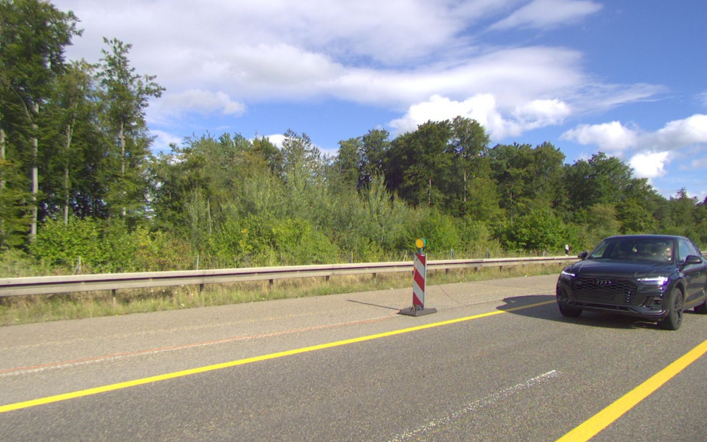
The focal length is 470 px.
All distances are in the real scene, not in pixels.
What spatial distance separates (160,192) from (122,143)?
1549 cm

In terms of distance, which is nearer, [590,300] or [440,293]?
[590,300]

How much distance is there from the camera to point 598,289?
8778mm

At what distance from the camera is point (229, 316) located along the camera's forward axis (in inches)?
335

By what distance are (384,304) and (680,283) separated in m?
5.26

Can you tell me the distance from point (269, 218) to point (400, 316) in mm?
18791

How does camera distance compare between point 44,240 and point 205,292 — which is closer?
point 205,292

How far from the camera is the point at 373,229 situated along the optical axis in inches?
1446

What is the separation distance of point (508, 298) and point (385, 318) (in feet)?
14.8

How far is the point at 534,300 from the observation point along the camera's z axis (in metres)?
11.8

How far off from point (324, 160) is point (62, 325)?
56715 millimetres

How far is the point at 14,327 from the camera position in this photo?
22.9ft

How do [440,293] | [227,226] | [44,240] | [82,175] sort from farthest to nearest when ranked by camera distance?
[82,175] > [227,226] > [44,240] > [440,293]

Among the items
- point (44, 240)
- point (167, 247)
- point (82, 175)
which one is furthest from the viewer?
point (82, 175)

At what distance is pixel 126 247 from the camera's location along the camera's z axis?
20281mm

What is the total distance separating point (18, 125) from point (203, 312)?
46.8 m

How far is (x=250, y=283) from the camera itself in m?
11.9

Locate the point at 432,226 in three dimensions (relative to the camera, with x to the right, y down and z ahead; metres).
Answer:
(4.80, 0.35, 29.82)

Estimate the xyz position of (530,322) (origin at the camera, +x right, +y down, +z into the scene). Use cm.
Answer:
(313, 175, 864)

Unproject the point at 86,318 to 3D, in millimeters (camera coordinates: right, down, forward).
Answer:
(-4696, 1645, 7865)

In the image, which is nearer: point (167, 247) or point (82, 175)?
point (167, 247)

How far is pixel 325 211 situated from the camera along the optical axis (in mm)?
36311

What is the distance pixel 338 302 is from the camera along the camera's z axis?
1067cm
